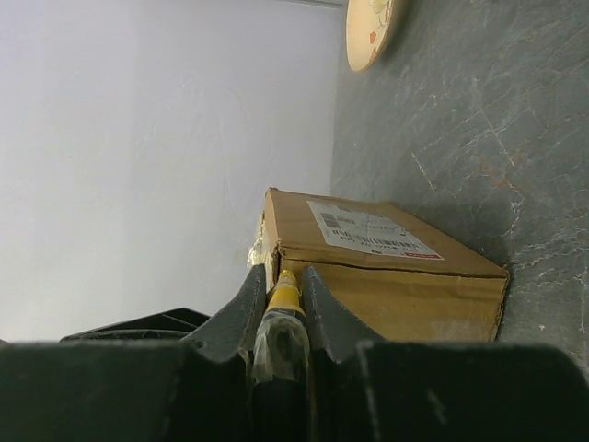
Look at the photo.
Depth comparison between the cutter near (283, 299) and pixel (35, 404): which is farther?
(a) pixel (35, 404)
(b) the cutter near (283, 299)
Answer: b
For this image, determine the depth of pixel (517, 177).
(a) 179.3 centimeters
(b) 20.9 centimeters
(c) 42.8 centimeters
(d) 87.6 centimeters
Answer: b
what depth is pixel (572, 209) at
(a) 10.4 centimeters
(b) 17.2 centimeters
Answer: b
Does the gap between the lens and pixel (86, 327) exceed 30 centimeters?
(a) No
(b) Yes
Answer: b
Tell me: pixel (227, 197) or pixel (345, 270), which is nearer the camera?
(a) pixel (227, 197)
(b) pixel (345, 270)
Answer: b
